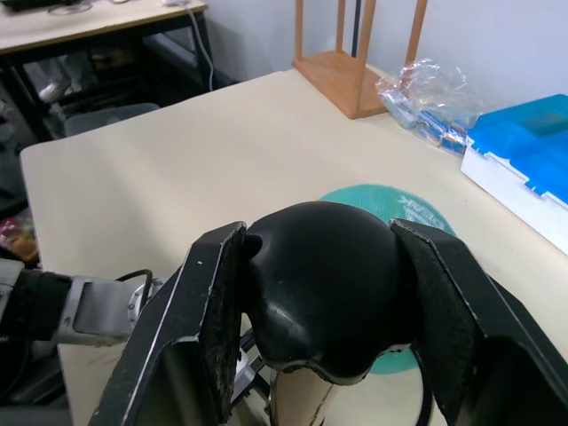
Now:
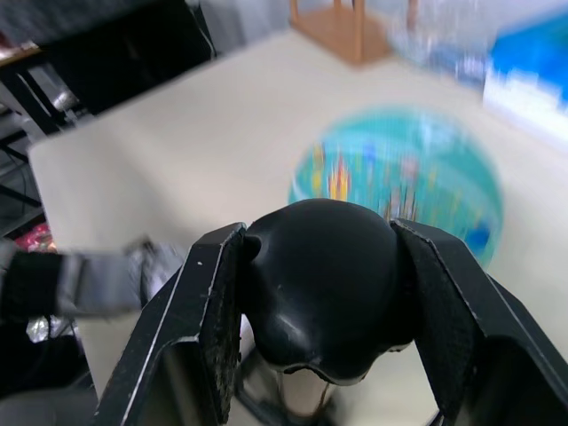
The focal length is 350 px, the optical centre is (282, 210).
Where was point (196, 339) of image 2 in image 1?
on the gripper
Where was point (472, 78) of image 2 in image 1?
[454, 146]
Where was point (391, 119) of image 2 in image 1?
[383, 199]
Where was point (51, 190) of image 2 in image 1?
[37, 198]
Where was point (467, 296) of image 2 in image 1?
on the gripper
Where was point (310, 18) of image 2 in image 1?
[311, 61]
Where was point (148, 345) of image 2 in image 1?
on the gripper
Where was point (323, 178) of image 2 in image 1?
hidden
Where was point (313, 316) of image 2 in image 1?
on the gripper
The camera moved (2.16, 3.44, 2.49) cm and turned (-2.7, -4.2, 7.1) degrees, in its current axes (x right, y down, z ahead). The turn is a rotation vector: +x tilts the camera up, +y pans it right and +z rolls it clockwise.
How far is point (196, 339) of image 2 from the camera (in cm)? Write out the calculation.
Match in image 1: it moves with the camera, so can't triangulate
Depth by eye: about 5.7 cm
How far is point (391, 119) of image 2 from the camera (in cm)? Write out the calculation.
Match in image 1: (383, 199)
Lens distortion: small
Corrected for the turn = (383, 199) rotated by (2.7, 4.2, -7.1) degrees = (409, 168)
Shift in y = 168 - 119 = 49 px
Pixels from centre = 168 - 210 = -42 px
Depth = (focal length * move down - pixels from centre * move ahead) / shift = (350 * 3.44 - (-42) * 2.49) / 49 = (1204 - (-104.58)) / 49 = 1308.58 / 49 = 26.7 cm
